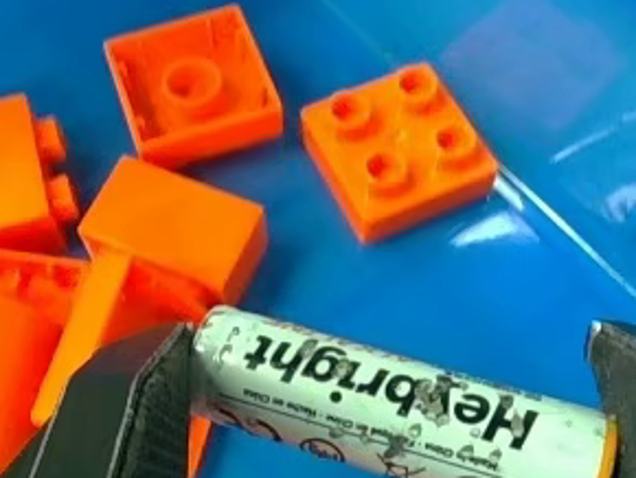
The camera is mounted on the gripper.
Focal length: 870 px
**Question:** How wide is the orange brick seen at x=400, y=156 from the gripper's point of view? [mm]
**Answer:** 31 millimeters

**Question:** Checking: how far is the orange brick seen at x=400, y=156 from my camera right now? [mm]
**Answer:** 171 millimeters

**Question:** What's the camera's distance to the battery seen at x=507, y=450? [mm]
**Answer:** 94 millimeters

